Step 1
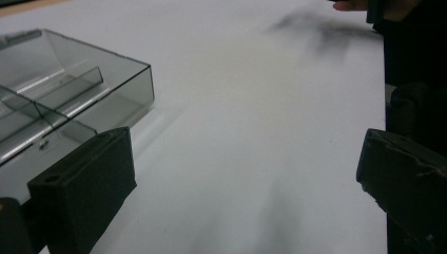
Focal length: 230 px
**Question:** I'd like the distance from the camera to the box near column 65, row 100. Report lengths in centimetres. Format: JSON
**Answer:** {"answer_cm": 18.7}

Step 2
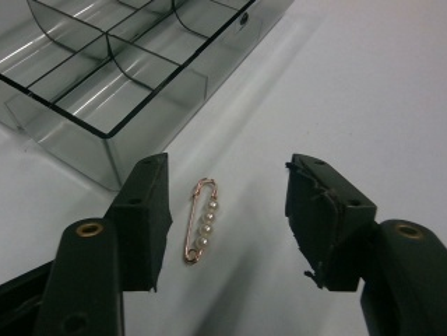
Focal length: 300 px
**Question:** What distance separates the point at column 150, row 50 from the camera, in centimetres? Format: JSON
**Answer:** {"answer_cm": 18.1}

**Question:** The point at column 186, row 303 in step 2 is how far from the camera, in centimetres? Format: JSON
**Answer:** {"answer_cm": 11.0}

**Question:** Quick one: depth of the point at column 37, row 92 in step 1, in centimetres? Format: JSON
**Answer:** {"answer_cm": 20.9}

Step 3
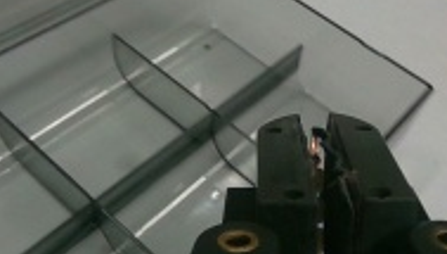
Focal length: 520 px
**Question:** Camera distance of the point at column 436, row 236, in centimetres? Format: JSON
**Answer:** {"answer_cm": 7.0}

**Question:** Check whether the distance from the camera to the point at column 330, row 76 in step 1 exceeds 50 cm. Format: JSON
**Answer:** {"answer": false}

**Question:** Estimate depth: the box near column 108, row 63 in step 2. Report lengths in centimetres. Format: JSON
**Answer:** {"answer_cm": 16.7}

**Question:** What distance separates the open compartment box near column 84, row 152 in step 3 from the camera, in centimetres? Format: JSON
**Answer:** {"answer_cm": 21.5}

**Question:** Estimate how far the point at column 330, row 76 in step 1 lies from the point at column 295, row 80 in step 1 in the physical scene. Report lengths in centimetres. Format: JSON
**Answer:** {"answer_cm": 5.3}

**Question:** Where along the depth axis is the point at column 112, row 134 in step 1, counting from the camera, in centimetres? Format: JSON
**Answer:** {"answer_cm": 7.8}

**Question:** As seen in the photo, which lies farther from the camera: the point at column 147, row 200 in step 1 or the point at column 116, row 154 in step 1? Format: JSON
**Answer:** {"answer": "point at column 147, row 200 in step 1"}

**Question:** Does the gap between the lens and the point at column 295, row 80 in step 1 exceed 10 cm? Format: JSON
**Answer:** {"answer": true}

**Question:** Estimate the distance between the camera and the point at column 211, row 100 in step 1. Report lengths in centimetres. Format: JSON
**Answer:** {"answer_cm": 22.6}

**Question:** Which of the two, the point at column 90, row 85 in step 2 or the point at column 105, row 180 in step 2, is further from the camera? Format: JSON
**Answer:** {"answer": "point at column 90, row 85 in step 2"}

